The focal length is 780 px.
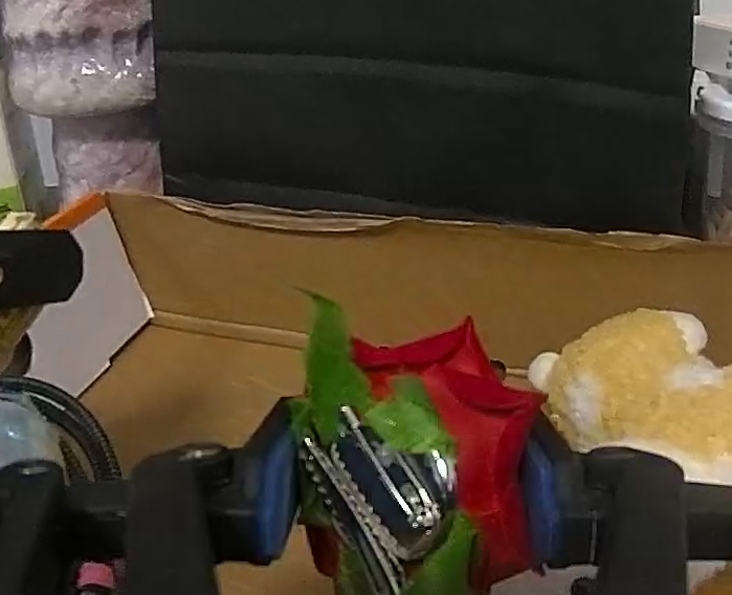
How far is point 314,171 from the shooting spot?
1.153 feet

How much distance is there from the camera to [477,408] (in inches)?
4.67

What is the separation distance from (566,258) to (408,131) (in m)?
0.085

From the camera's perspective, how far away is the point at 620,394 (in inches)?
9.35

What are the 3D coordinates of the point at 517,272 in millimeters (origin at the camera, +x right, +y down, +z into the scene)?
(59, -9, 302)

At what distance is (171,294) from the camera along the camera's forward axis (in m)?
0.368

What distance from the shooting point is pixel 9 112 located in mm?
418

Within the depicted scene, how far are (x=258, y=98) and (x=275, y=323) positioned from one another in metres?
0.103

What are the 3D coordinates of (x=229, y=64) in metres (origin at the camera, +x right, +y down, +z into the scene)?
(-0.064, -0.107, 0.347)

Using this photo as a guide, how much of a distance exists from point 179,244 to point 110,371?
0.219ft

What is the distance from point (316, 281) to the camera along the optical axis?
1.107 feet

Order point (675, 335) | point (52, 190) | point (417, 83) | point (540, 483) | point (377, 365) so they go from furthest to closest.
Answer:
point (52, 190) → point (417, 83) → point (675, 335) → point (377, 365) → point (540, 483)

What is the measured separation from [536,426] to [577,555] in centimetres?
2.8

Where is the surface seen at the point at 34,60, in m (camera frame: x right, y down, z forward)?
(-0.182, -0.125, 0.381)

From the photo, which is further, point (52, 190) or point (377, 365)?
point (52, 190)

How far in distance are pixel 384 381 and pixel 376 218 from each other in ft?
0.632

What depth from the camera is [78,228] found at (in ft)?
1.091

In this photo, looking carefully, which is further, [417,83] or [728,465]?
[417,83]

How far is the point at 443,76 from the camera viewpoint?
0.993 ft

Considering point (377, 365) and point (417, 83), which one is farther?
point (417, 83)

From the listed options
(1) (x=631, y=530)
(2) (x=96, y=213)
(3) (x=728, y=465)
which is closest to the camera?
(1) (x=631, y=530)

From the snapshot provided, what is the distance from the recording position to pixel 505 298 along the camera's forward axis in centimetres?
31.0

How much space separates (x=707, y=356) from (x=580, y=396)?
0.078 metres
